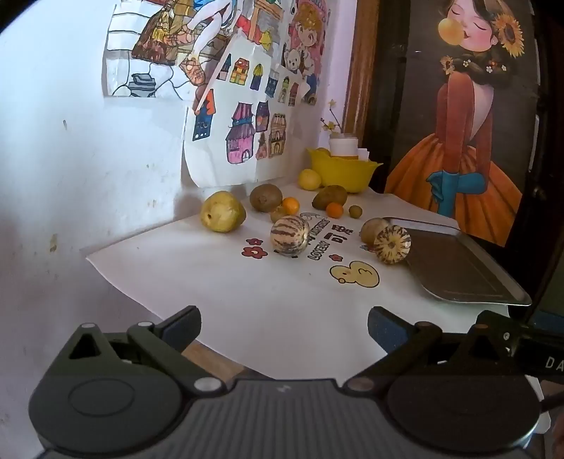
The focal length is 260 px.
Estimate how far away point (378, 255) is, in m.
0.34
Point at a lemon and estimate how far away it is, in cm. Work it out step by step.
Location: (309, 179)
Edge pixels: (298, 179), (321, 179)
Size in the image = 321 - 298 = 23 px
Physical size ≈ 6.0 cm
Depth = focal length × physical size / size in the image = 260 × 6.0 / 23 = 67.8 cm
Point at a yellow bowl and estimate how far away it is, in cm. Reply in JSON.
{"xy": [342, 171], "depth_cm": 65.5}
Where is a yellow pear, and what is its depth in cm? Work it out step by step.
Location: (222, 212)
Edge pixels: (206, 198), (236, 228)
Size in the image = √((236 - 206)² + (228 - 198)²) = 42 px
Physical size ≈ 5.7 cm
Depth = focal length × physical size / size in the image = 260 × 5.7 / 42 = 35.3 cm
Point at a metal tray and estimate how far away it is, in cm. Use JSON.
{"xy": [458, 268], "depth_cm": 36.0}
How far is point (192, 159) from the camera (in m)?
0.35
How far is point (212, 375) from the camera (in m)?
0.06
